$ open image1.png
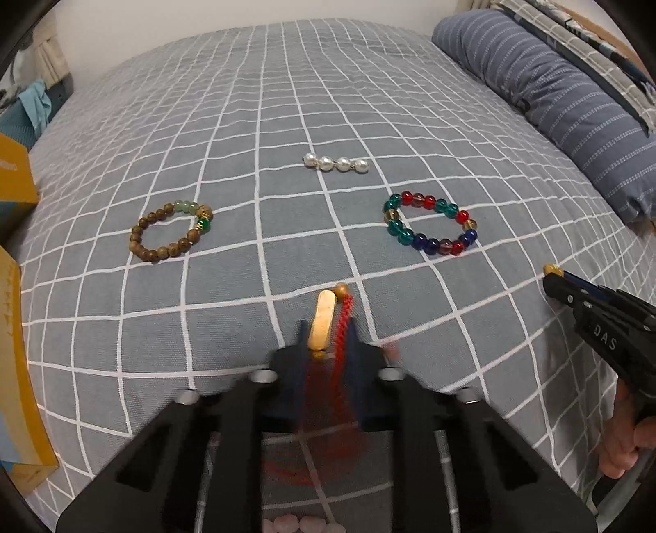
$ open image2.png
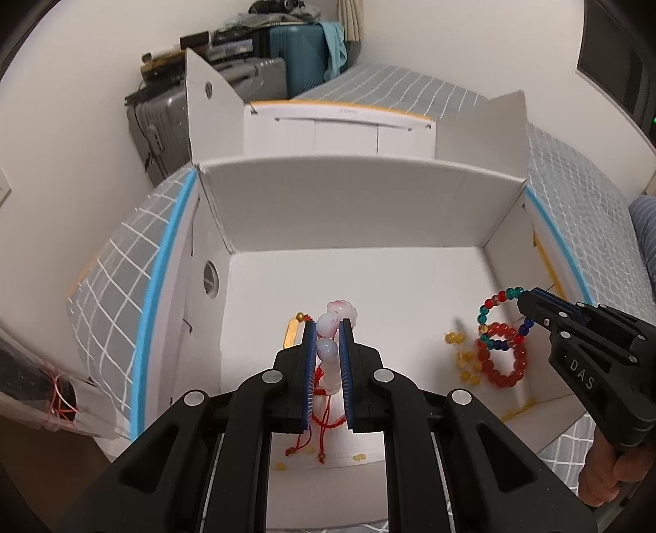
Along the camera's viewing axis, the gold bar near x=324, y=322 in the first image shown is 11.6 cm out.
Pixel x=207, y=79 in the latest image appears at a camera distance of 17.7 cm.
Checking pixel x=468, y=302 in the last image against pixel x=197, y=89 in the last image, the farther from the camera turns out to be pixel x=468, y=302 in the last image.
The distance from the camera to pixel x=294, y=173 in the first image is 18.7 cm.
